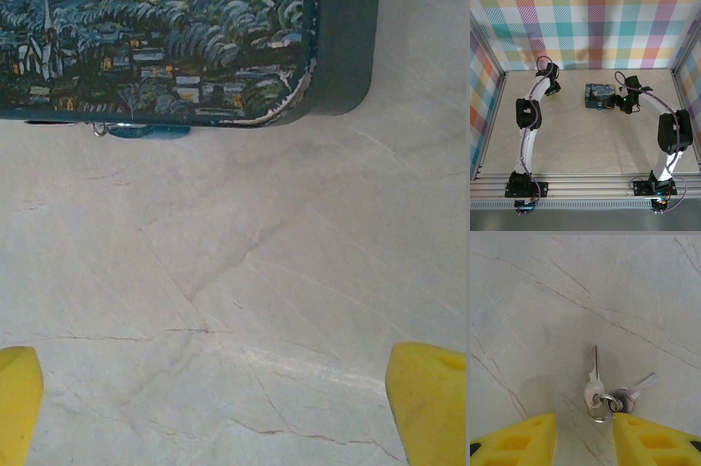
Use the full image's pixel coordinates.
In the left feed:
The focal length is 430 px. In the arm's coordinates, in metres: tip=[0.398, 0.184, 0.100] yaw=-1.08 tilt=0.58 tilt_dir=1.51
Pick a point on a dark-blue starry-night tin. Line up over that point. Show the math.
Dark-blue starry-night tin: pixel (113, 19)
Spot straight below the gripper: (320, 261)
Error right in the image ≈ -0.032 m
Error up in the image ≈ 0.078 m
Image right, in the arm's axes = (cos(yaw), sin(yaw)) = (cos(-1.08), sin(-1.08)) = (0.471, -0.882)
Image up, in the arm's axes = (-sin(yaw), cos(yaw)) = (0.882, 0.471)
Move = error right × image right + error up × image up = -0.032 × (0.471, -0.882) + 0.078 × (0.882, 0.471) = (0.054, 0.065) m
New position = tip + move = (0.398, 0.184) + (0.054, 0.065) = (0.452, 0.249) m
Length of the move = √(0.054² + 0.065²) = 0.085 m
Lined up to begin with (within 0.02 m)? 0.085 ≥ 0.02, so no
